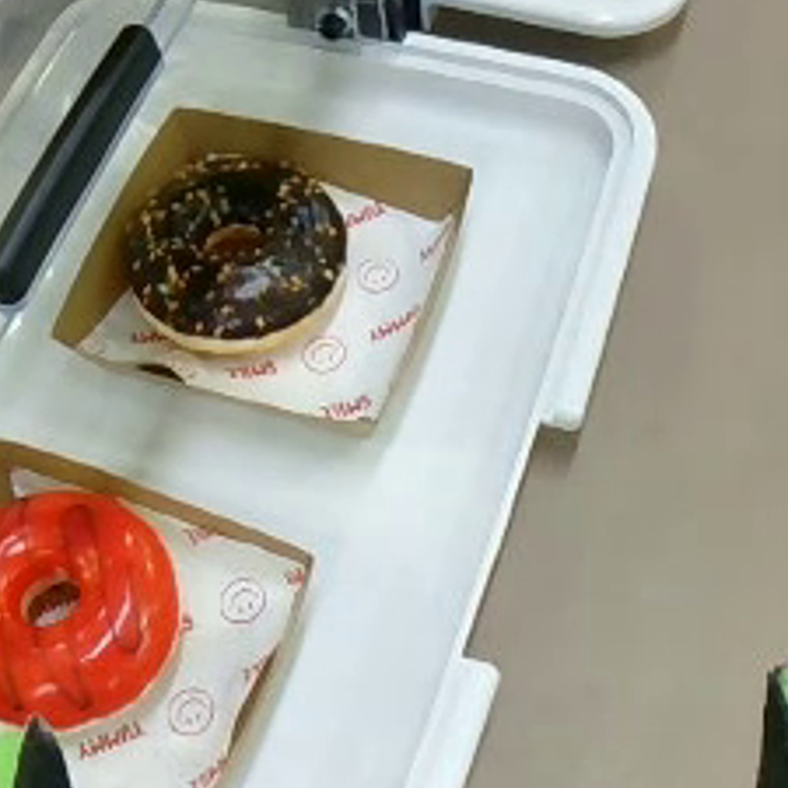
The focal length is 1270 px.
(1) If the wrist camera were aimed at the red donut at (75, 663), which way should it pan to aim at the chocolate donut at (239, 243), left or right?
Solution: right
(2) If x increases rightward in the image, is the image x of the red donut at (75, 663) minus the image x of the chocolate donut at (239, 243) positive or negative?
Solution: negative
